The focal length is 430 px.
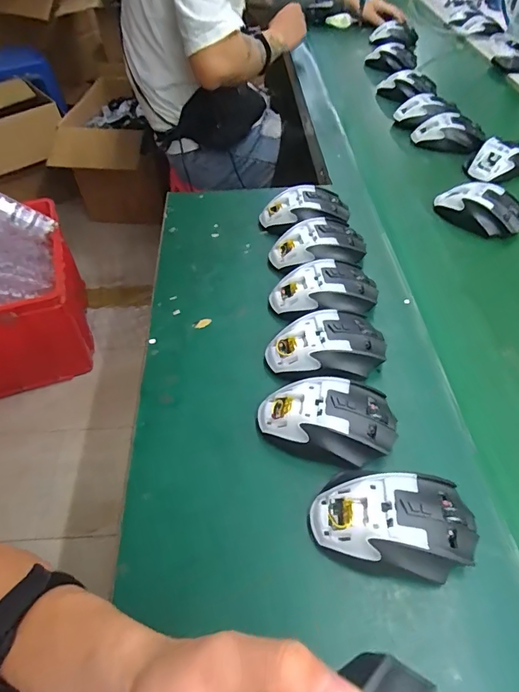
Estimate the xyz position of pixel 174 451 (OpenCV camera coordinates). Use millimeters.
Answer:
(-76, 94, 376)

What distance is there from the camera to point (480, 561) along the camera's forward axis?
1.057 ft

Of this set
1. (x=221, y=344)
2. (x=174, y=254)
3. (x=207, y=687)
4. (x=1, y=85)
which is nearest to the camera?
(x=207, y=687)

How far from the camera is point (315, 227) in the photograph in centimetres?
52.3

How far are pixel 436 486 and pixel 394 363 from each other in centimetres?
14.2

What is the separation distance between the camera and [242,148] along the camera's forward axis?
3.464 ft

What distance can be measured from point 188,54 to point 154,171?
0.805 meters

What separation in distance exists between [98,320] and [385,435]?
1409mm

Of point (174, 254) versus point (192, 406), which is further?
point (174, 254)

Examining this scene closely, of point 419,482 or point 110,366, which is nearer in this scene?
point 419,482

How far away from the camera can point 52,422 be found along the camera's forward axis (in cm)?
126.0

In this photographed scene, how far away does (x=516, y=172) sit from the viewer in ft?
2.235

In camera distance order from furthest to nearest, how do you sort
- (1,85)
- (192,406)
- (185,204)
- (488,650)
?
(1,85) → (185,204) → (192,406) → (488,650)

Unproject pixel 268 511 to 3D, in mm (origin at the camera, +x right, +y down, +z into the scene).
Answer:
(7, 133, 342)

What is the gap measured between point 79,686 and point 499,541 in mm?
301

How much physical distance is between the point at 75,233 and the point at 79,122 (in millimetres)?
432

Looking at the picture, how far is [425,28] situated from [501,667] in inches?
53.11

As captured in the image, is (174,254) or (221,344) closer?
(221,344)

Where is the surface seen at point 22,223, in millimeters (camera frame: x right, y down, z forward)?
(-667, -343, 1188)

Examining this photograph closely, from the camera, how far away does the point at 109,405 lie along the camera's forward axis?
1302 millimetres

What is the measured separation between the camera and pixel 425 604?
0.302 metres

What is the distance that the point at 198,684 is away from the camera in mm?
164

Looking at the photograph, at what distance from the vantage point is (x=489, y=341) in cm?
45.8
